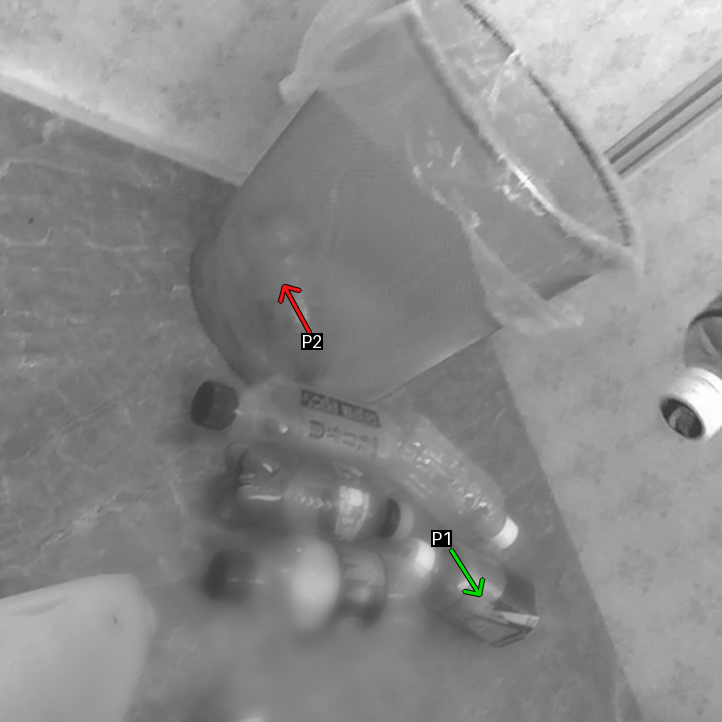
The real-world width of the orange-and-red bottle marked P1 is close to six centimetres.
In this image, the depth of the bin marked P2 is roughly forty-six centimetres.
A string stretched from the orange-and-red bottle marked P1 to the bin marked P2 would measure twenty-eight centimetres.
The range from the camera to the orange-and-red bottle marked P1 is fifty-one centimetres.
